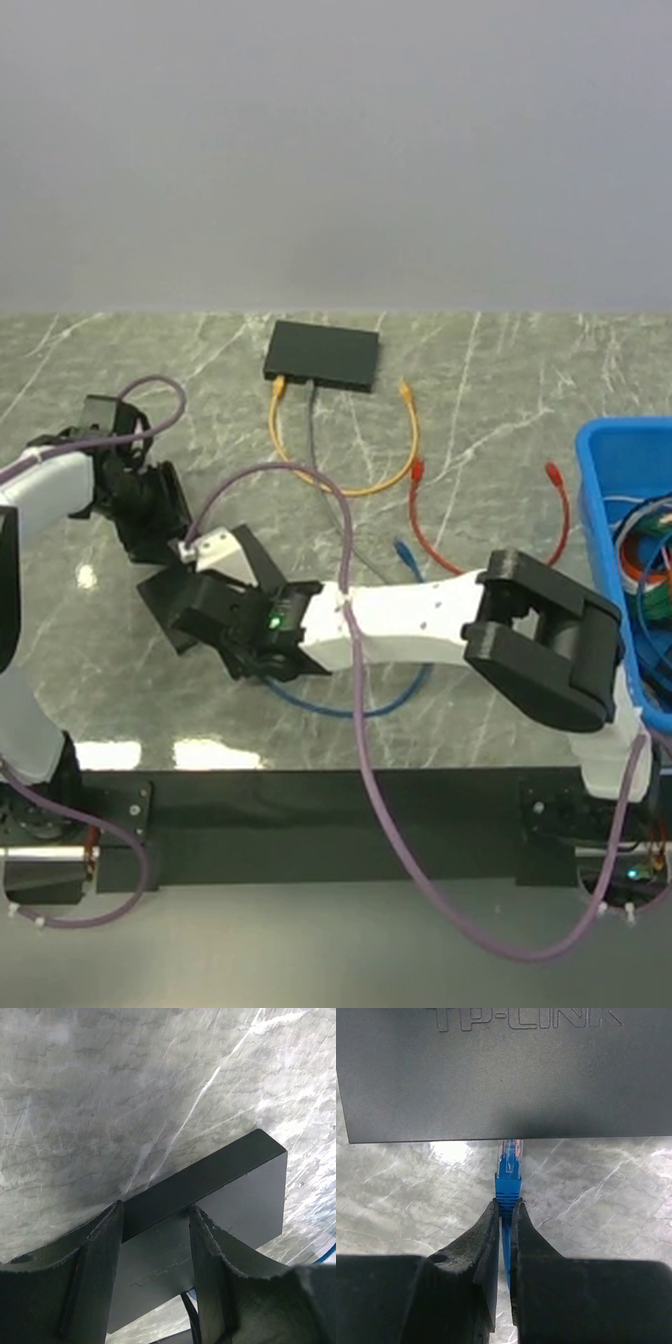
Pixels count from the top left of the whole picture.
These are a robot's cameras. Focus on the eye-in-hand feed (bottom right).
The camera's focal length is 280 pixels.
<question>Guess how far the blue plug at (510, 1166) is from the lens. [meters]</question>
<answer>Depth: 0.136 meters.</answer>
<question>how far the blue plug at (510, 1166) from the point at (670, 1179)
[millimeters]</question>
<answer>They're about 88 millimeters apart.</answer>
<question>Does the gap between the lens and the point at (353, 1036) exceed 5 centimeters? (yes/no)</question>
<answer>Yes</answer>
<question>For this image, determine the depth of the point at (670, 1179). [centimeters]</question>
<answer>Depth: 14.5 centimeters.</answer>
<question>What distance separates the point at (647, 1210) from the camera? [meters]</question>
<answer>Approximately 0.150 meters.</answer>
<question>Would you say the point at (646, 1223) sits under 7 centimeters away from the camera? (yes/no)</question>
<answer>No</answer>
